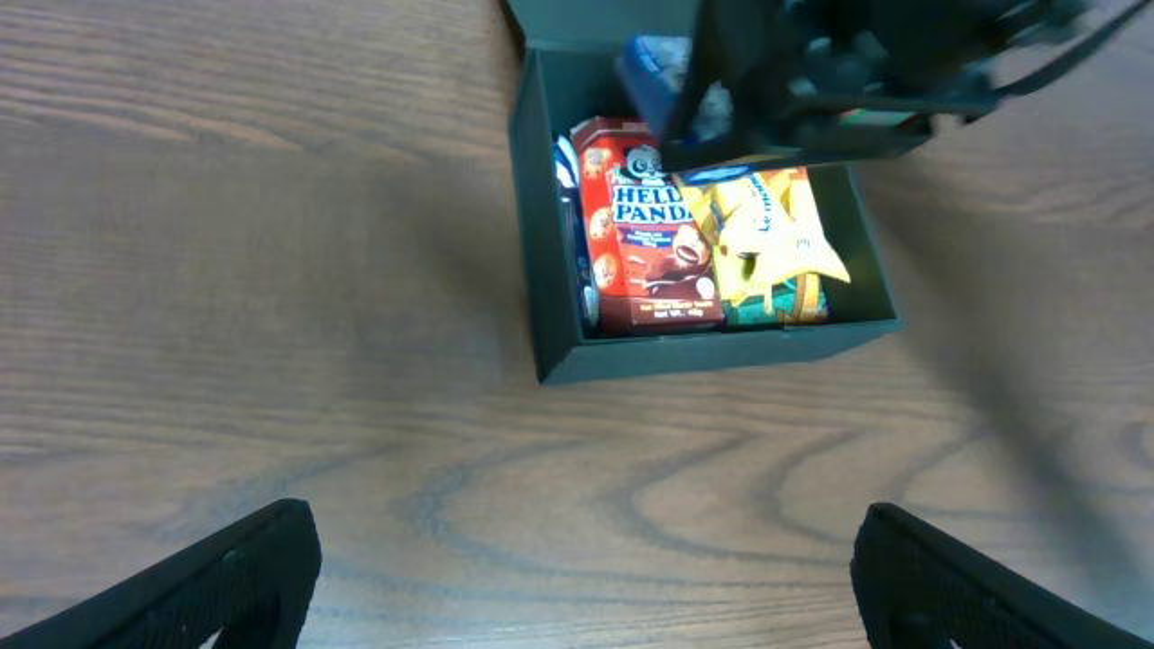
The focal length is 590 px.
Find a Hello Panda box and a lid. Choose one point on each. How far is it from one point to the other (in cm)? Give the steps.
Hello Panda box: at (651, 251), depth: about 34.6 cm
Lid: at (563, 26), depth: about 35.6 cm
Difference across the image: about 14.9 cm
Depth difference = 35.6 - 34.6 = 1.0 cm
Total distance = sqrt(difference across the image^2 + depth difference^2) = sqrt(14.9^2 + 1.0^2) = 14.9 cm
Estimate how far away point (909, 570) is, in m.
0.079
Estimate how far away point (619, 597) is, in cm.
32.4
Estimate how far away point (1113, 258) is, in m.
0.527
